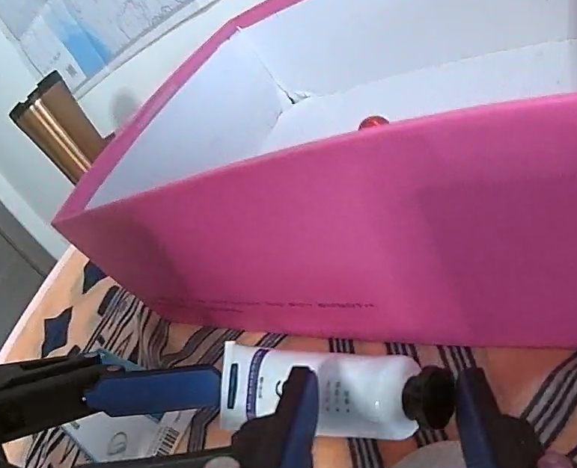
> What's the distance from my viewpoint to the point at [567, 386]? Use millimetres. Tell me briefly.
128 mm, roughly.
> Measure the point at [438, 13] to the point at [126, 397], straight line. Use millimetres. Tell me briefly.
roughly 307 mm
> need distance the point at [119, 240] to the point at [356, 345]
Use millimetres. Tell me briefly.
Around 127 mm.
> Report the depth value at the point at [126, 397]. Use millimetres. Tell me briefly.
Close to 173 mm.
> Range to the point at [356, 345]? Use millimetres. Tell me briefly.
Close to 201 mm.
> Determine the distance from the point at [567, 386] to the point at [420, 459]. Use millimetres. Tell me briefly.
Around 57 mm, point to point.
